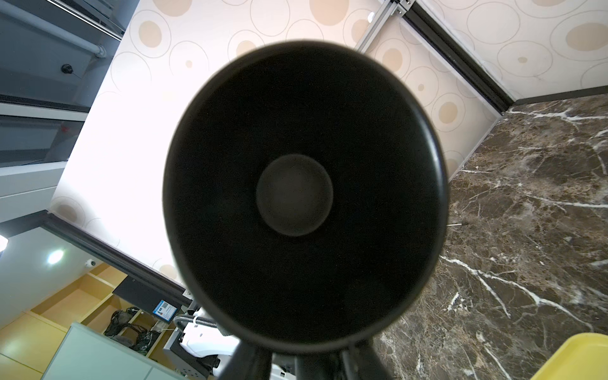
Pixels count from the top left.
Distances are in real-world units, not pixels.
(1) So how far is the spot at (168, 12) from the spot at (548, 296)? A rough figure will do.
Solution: approximately 948mm
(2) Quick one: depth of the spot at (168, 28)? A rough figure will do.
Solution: approximately 554mm
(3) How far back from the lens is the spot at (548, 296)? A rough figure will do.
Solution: approximately 317mm
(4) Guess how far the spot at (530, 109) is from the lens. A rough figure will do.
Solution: approximately 517mm
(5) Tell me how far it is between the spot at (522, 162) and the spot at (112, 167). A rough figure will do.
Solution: approximately 1051mm
